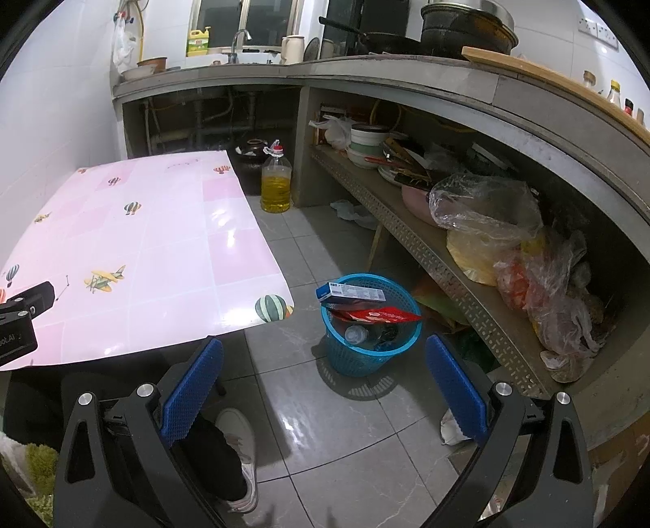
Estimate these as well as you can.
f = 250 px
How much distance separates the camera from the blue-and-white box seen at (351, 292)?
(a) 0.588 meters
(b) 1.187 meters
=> a
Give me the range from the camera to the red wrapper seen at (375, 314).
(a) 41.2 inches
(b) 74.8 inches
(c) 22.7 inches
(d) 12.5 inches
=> c
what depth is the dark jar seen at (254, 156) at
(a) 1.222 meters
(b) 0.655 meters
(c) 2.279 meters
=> a
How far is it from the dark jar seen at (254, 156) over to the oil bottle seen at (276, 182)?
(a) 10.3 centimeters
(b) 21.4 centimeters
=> b
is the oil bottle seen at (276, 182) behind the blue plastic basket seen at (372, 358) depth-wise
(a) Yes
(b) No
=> a
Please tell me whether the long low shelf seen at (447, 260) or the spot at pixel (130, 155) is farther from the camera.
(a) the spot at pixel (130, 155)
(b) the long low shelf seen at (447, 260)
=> a
